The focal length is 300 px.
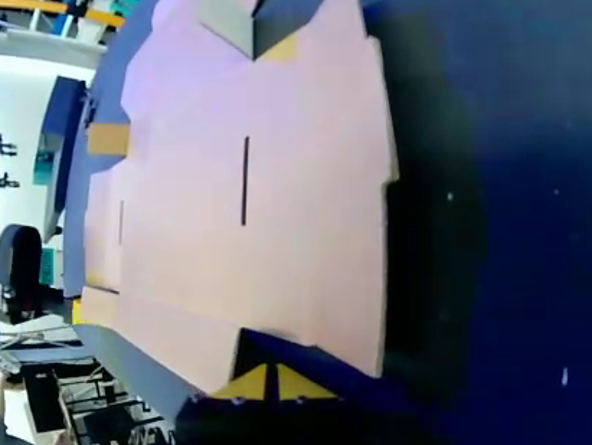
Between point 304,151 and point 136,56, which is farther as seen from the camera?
point 136,56

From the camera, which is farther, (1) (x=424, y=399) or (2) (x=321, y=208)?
(2) (x=321, y=208)

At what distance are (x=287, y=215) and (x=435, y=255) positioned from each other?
0.06 metres

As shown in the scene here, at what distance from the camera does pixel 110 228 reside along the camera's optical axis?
28.3 cm

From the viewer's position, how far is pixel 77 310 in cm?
23.4

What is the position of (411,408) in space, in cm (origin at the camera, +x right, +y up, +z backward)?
(3.9, -5.8, -7.9)

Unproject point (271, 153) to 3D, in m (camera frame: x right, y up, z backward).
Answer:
(-0.010, 0.030, -0.130)

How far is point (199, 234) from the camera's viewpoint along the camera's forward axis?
0.16 meters

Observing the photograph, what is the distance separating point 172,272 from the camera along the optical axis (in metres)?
0.18

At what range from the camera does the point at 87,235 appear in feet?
0.95

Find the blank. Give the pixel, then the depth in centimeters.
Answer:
(261,213), 13.0 centimeters

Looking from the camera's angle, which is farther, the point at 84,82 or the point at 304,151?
the point at 84,82

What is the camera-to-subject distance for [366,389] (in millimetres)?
90

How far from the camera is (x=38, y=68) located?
2077 mm

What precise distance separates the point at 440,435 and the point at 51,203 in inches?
65.31

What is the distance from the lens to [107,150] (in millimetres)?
256

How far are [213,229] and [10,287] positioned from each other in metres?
0.26

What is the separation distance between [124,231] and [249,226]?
180 millimetres
